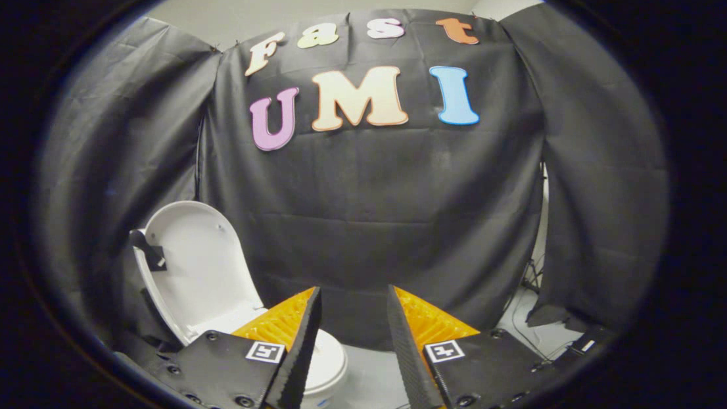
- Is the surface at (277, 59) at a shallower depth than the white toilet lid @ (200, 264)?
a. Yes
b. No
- b. No
